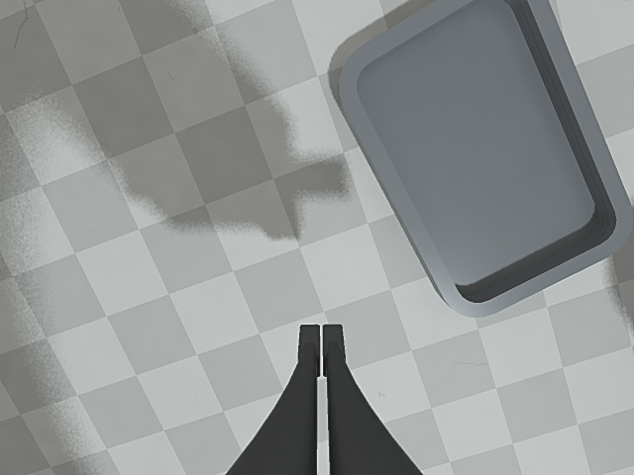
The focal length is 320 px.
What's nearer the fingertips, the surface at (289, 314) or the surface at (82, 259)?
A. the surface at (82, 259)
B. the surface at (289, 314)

B

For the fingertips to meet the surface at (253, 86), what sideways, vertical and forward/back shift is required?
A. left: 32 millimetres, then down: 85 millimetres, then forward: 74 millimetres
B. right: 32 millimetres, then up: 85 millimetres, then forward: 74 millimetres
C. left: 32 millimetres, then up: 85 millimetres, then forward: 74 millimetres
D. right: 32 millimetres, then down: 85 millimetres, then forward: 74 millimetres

C

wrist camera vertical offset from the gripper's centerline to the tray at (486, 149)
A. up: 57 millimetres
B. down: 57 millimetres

A

